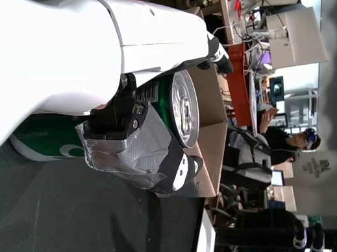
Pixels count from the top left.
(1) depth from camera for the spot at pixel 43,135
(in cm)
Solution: 17.4 cm.
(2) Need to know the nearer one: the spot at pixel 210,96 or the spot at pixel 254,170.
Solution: The spot at pixel 210,96.
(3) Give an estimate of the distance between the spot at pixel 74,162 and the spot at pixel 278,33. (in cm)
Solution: 183.7 cm.
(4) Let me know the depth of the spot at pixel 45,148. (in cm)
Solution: 17.9 cm.
